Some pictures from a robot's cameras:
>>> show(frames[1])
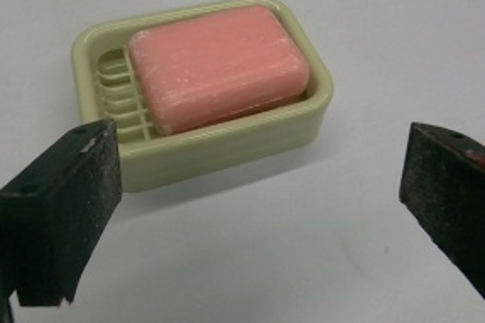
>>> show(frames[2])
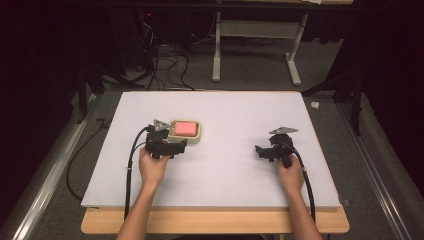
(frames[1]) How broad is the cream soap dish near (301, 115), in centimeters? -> 12.1
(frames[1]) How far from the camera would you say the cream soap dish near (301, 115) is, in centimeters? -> 17.4
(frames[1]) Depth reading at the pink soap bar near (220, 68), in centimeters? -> 16.8
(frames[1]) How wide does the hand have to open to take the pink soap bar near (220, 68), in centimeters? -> 5.3
